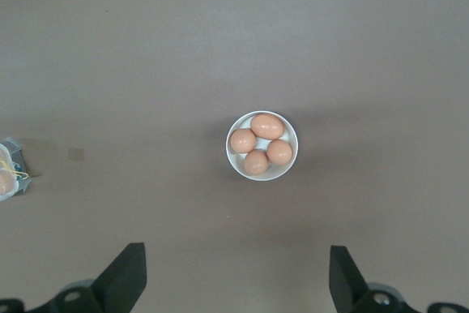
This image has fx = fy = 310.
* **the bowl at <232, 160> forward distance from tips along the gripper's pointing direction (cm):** 36.6
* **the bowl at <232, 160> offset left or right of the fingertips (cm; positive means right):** -3.3
